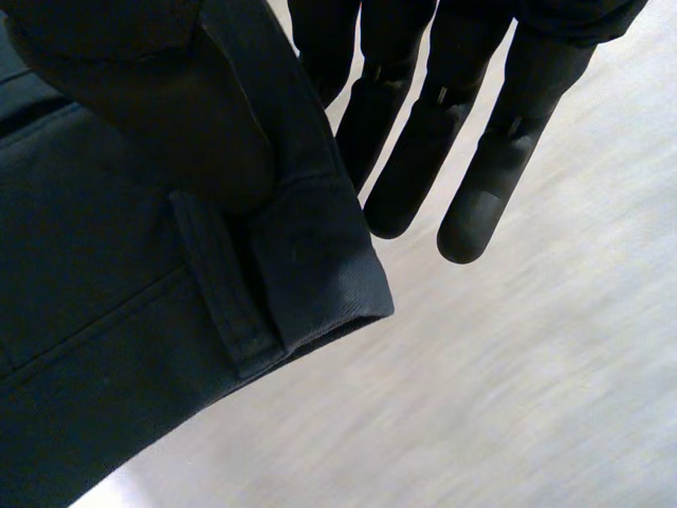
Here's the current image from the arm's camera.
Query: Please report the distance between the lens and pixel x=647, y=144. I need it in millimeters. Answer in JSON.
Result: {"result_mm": 584}
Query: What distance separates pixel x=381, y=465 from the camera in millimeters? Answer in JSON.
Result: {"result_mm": 541}
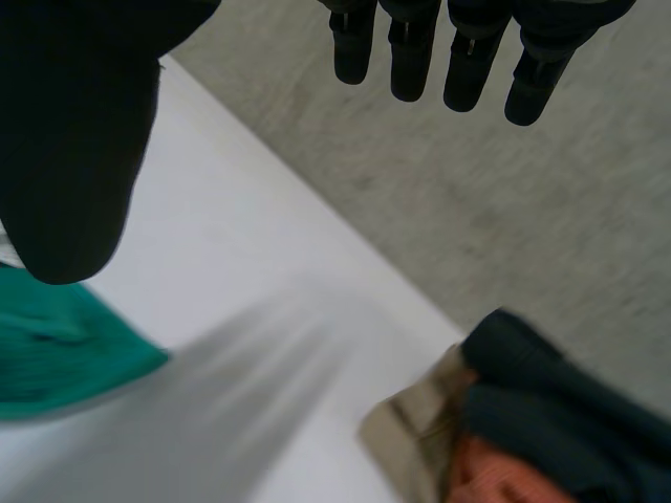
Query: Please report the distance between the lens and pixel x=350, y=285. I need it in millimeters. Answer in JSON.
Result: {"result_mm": 520}
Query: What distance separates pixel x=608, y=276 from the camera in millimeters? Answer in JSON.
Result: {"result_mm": 598}
